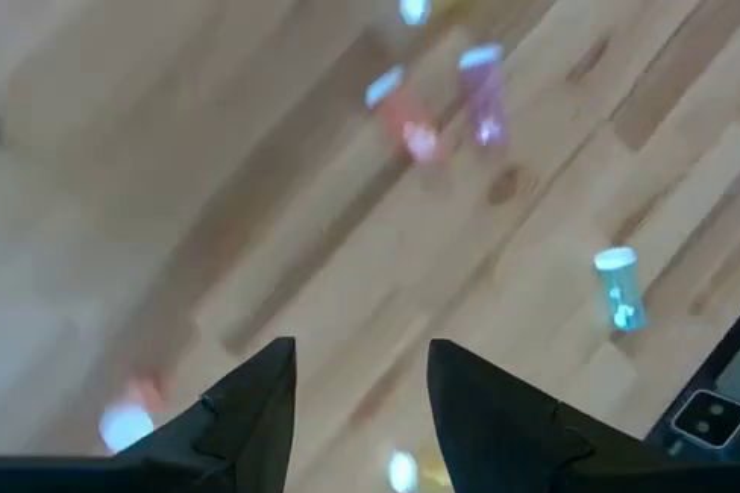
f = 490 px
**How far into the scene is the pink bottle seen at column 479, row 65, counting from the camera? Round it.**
35 centimetres

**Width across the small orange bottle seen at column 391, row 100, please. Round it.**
3 centimetres

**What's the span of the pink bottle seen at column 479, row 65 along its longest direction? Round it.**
7 centimetres

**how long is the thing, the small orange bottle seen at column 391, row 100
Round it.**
7 centimetres

